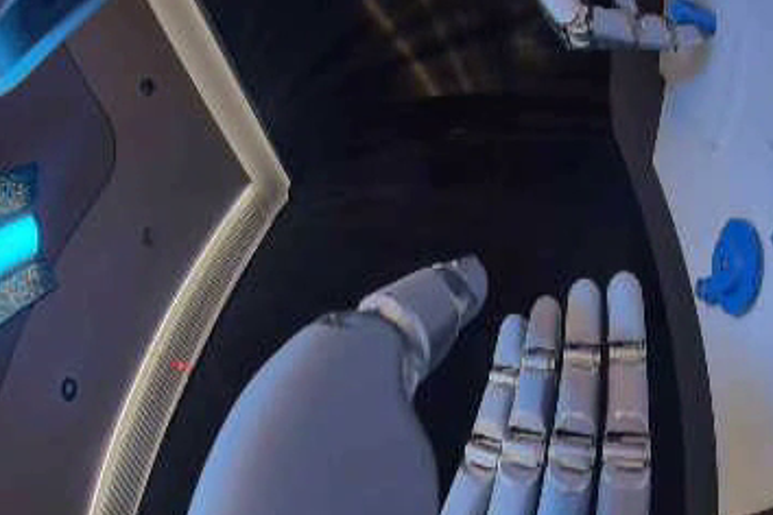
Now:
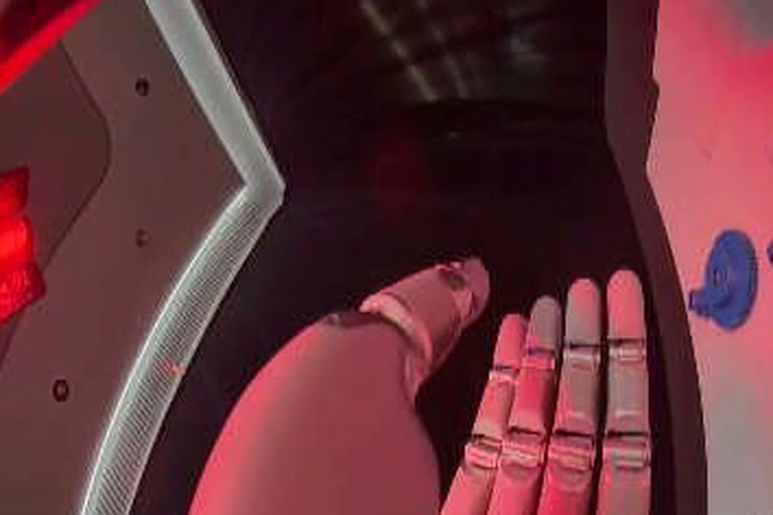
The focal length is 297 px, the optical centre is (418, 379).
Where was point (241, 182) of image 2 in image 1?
[246, 179]
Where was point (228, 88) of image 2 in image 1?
[231, 87]
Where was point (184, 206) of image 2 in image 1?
[189, 205]
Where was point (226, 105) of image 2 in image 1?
[229, 105]
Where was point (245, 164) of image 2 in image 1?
[250, 162]
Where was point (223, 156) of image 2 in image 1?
[228, 153]
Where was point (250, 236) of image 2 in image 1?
[254, 235]
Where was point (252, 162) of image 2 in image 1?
[256, 160]
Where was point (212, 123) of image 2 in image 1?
[216, 122]
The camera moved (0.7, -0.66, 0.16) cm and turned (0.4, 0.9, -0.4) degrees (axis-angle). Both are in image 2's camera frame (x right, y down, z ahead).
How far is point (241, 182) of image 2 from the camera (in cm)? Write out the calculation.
In image 1: (246, 179)
Lens distortion: too large to triangulate
Depth: about 138.6 cm
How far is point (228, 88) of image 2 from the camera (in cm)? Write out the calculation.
In image 1: (231, 87)
Lens distortion: too large to triangulate
Depth: about 120.4 cm
